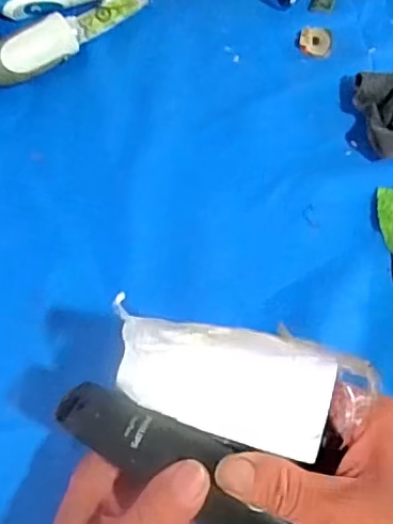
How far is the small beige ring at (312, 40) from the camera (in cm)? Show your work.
Edge pixels: (297, 41), (332, 41)
Physical size ≈ 2.7 cm
Size in pixels = 332 − 297 = 35 px
Focal length ≈ 620 px
Distance from the camera = focal length × physical size / size in pixels = 620 × 2.7 / 35 = 47.8 cm
